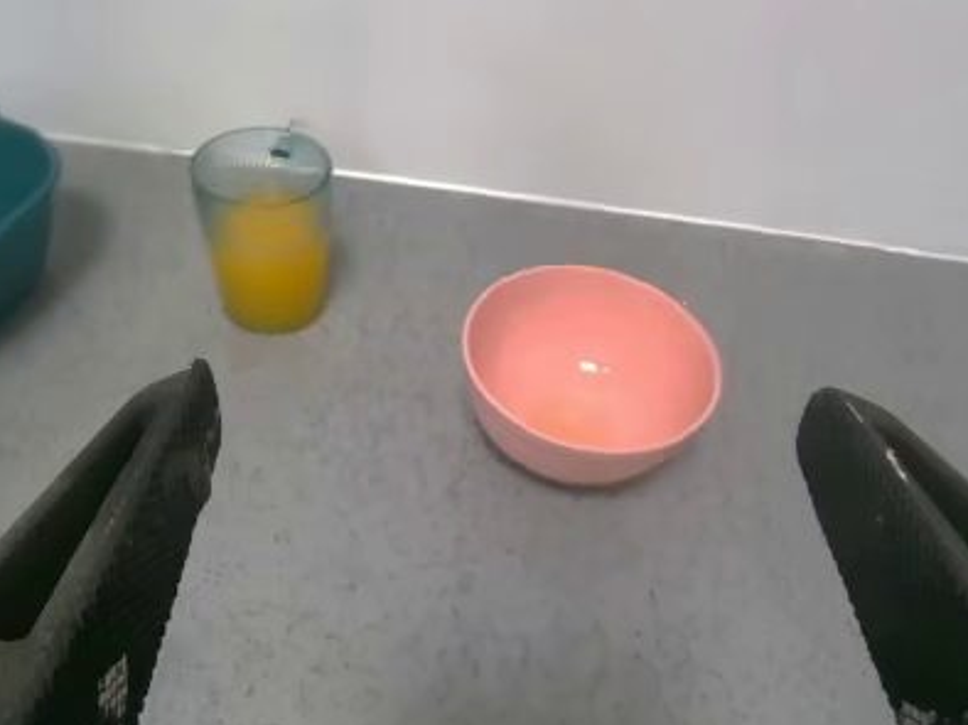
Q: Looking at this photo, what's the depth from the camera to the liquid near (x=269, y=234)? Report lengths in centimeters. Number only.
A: 47.6
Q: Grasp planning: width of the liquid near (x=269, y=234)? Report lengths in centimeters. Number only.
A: 7.1
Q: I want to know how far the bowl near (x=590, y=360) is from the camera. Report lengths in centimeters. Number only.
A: 51.3
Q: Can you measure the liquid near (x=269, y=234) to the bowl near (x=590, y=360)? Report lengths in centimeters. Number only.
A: 21.4
